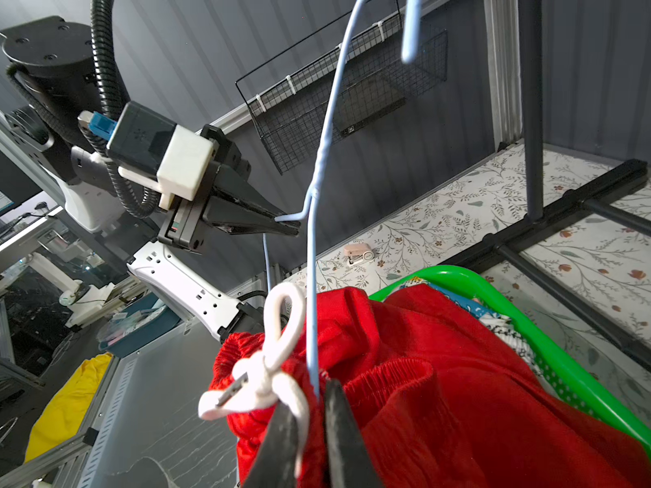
From the camera, how far is the white drawstring at (262,380)? In centimetres, please. Roughly is fine. From where the picture was taken, the white drawstring at (262,380) is about 8 cm away.
From the camera, how far is the spot at pixel (151,76)? In centimetres, please. Roughly is fine. From where the picture was taken, the spot at pixel (151,76) is about 52 cm away.
From the camera, how far is the spot at pixel (270,177)? In centimetres, please. Roughly is fine. From where the picture was taken, the spot at pixel (270,177) is about 67 cm away.
From the camera, how far is the green basket at (571,371)? In centimetres, please. Roughly is fine. From where the picture was taken, the green basket at (571,371) is about 27 cm away.
From the camera, how far is the spot at pixel (334,440)? In centimetres, please. Roughly is fine. From where the picture was taken, the spot at pixel (334,440) is about 7 cm away.
From the camera, how far is the spot at pixel (618,375)? In centimetres, please. Roughly is fine. From where the picture was taken, the spot at pixel (618,375) is about 33 cm away.
Find the real distance, not the image one, between the white drawstring at (262,380) and the spot at pixel (442,333). In centimetres, please. Roughly is fine. The distance of the white drawstring at (262,380) from the spot at pixel (442,333) is about 26 cm.
